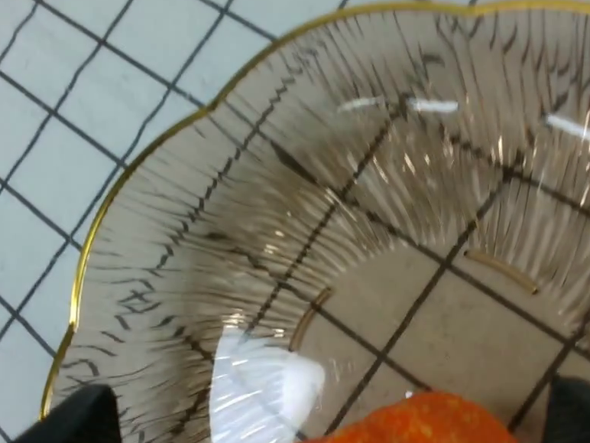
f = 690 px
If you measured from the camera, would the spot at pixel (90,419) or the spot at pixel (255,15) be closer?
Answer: The spot at pixel (90,419)
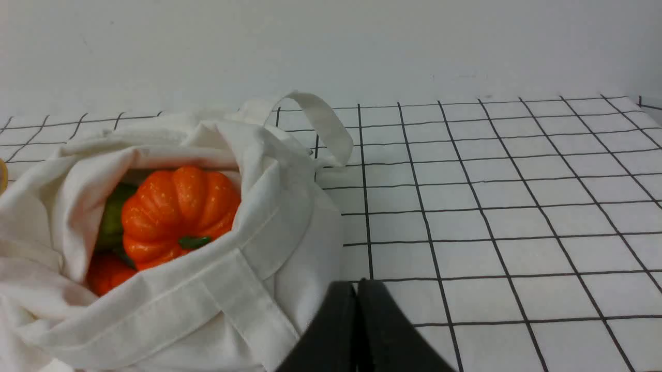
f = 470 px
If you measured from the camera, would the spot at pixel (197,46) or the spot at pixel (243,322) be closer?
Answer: The spot at pixel (243,322)
